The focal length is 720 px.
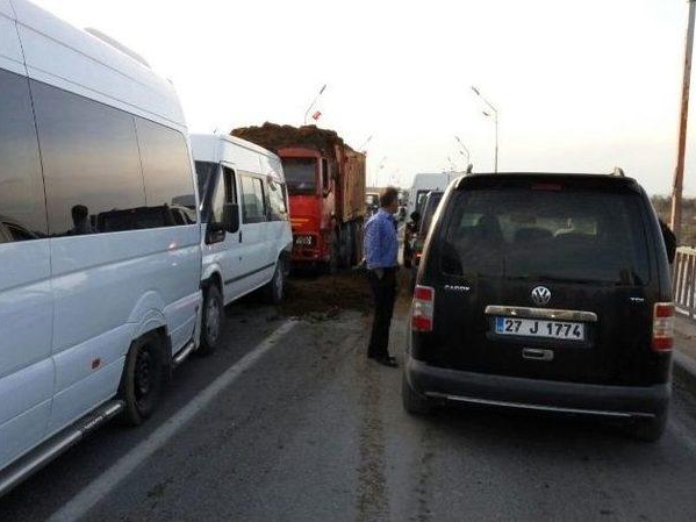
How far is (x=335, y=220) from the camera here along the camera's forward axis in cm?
1546

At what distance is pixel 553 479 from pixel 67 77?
358cm

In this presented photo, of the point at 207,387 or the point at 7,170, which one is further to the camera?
the point at 207,387

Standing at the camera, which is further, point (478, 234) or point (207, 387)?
point (207, 387)

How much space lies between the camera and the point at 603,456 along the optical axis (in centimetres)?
474

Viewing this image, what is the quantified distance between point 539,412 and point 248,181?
18.1 ft

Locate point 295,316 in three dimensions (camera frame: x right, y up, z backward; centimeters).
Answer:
(-70, -75, -963)

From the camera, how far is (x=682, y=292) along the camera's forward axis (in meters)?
9.41

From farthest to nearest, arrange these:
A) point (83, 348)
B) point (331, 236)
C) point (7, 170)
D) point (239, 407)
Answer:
point (331, 236)
point (239, 407)
point (83, 348)
point (7, 170)

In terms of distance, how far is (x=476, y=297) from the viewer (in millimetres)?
4597

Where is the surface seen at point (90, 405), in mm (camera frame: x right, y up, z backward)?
(-1471, -821, -4073)

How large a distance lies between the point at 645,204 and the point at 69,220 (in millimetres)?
3431

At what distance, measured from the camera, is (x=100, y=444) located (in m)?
4.64

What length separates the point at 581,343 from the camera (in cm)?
449

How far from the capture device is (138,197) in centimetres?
468

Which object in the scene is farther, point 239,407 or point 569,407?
point 239,407

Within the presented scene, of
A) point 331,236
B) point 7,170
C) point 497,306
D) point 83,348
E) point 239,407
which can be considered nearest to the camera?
point 7,170

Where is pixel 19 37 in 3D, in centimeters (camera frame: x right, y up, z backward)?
(-151, 102, -327)

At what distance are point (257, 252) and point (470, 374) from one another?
5.06 meters

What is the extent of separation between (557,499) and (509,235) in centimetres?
163

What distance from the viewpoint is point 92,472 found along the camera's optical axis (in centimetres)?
418

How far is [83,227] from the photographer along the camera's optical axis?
149 inches

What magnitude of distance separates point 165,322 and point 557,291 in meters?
2.71
